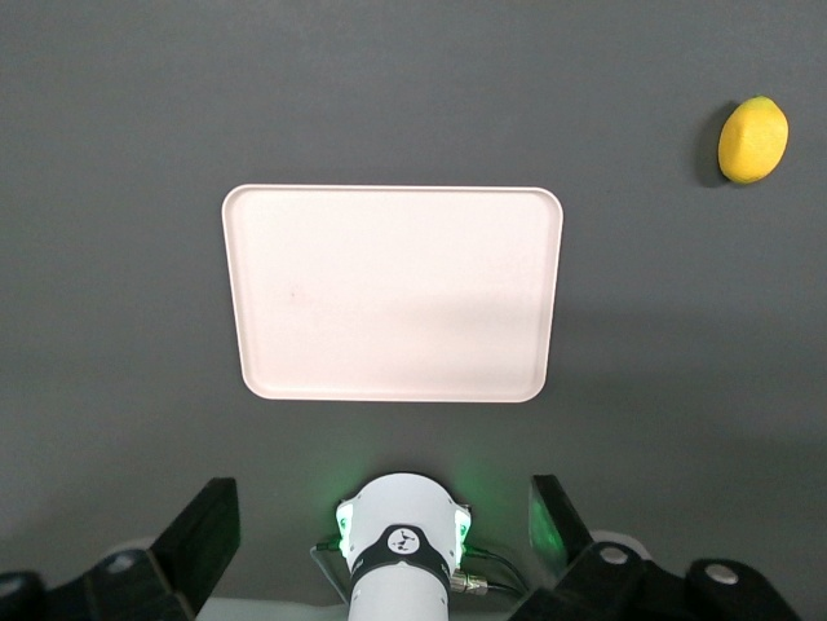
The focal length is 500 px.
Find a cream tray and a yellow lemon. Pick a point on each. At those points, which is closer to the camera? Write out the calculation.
Cream tray: at (394, 294), depth ≈ 58.3 cm
Yellow lemon: at (752, 140), depth ≈ 48.2 cm
Compare the depths: 48.2 < 58.3
Answer: yellow lemon
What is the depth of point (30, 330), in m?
0.603
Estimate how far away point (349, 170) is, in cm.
53.6
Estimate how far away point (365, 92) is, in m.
0.507
